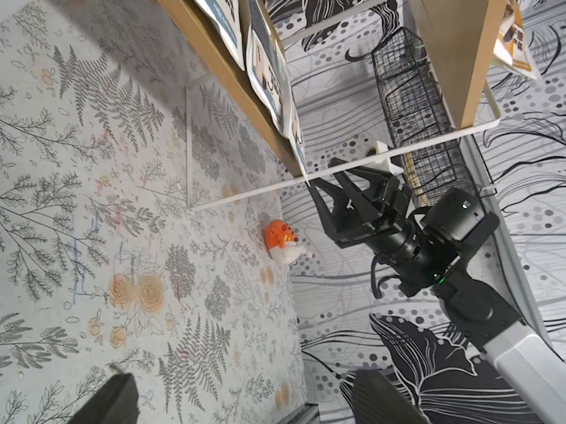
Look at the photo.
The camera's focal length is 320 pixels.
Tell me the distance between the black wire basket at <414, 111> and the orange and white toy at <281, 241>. 45.0 centimetres
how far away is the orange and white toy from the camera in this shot 65.0 centimetres
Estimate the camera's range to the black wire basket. 76.2 centimetres
